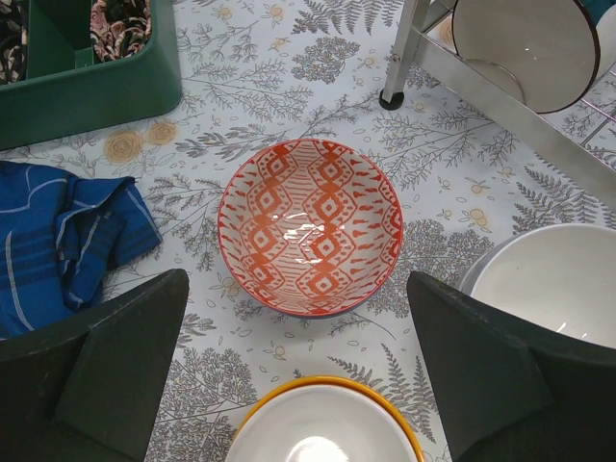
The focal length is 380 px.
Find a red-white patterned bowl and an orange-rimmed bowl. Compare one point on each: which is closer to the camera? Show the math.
Red-white patterned bowl: at (311, 223), depth ≈ 28.6 cm
Orange-rimmed bowl: at (321, 418), depth ≈ 25.1 cm
Compare the depths: 25.1 < 28.6
Closer: orange-rimmed bowl
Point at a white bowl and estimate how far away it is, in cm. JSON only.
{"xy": [551, 276], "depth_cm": 26.0}
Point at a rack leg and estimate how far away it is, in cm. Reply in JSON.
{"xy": [395, 103], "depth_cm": 35.6}
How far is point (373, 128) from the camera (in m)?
0.356
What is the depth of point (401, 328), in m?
0.300
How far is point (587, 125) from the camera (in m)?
0.341
